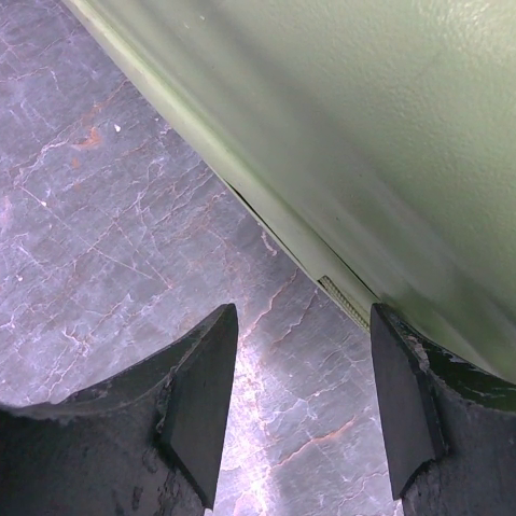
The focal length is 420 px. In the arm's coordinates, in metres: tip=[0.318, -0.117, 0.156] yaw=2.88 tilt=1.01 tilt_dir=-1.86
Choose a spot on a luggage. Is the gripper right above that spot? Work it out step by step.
Luggage: at (475, 139)
Going straight down, the gripper lands at: (296, 313)
Offset right in the image ≈ 0.022 m
Offset up in the image ≈ 0.023 m
Image right, in the arm's axes = (cos(yaw), sin(yaw)) = (cos(2.88), sin(2.88)) = (-0.966, 0.259)
Image up, in the arm's axes = (-sin(yaw), cos(yaw)) = (-0.259, -0.966)
Move = offset right × image right + offset up × image up = 0.022 × (-0.966, 0.259) + 0.023 × (-0.259, -0.966) = (-0.027, -0.017) m
New position = tip + move = (0.318, -0.117) + (-0.027, -0.017) = (0.291, -0.134) m
Length of the move = √((-0.027)² + (-0.017)²) = 0.032 m
Lined up (within 0.02 m)? 0.032 ≥ 0.02, so no
